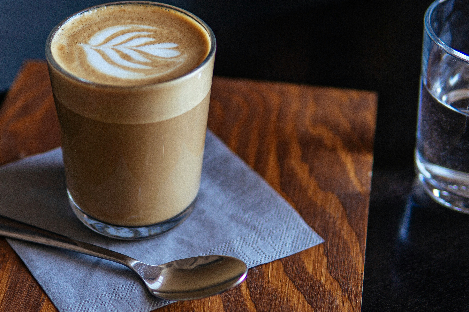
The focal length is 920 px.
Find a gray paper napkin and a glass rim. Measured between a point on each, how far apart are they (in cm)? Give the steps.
Gray paper napkin: at (114, 285), depth ≈ 44.7 cm
Glass rim: at (130, 87), depth ≈ 41.5 cm
Offset across the image ≈ 9.4 cm
Depth offset = 44.7 − 41.5 = 3.2 cm
Straight-line distance = √(offset across the image² + depth offset²) = √(9.4² + 3.2²) = 9.9 cm
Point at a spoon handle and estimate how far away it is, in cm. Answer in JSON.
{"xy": [44, 238], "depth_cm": 46.9}
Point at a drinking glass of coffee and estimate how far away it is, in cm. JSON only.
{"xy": [132, 114], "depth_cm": 42.5}
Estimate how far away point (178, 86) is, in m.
0.421
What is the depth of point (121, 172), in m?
0.452
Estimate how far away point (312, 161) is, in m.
0.529
